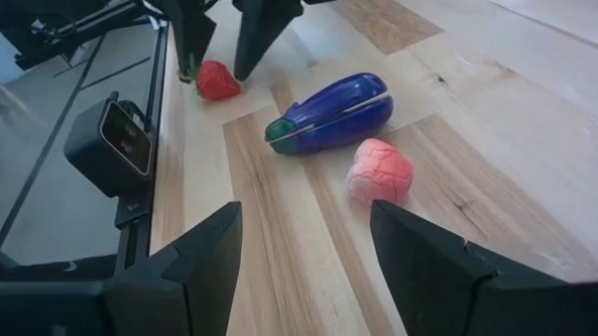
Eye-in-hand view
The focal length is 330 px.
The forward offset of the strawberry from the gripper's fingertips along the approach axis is 17 centimeters.
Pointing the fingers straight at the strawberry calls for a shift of 6 centimeters to the left and 2 centimeters up.
